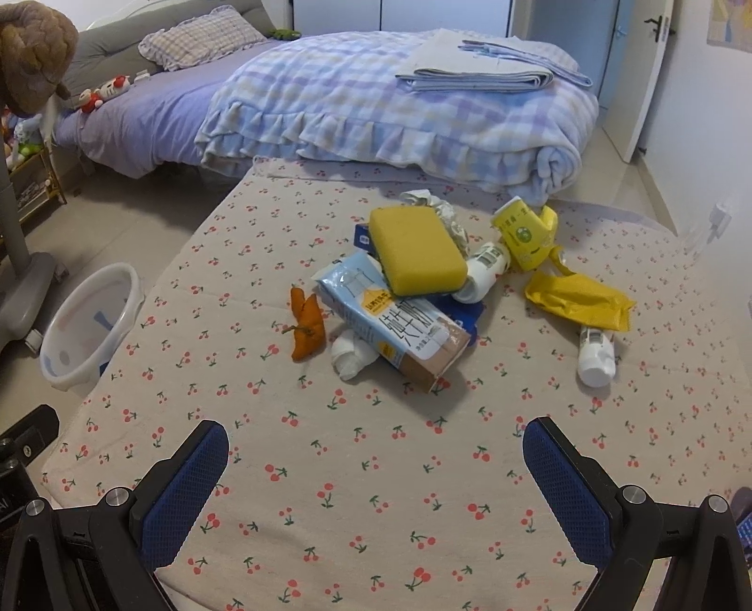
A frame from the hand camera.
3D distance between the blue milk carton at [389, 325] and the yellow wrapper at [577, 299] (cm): 20.8
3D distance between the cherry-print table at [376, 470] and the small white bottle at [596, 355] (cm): 22.1
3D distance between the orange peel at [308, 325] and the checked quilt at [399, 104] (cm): 33.9
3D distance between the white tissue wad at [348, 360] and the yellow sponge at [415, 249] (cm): 10.6
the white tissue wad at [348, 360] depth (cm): 26.2
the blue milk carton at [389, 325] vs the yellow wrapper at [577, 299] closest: blue milk carton
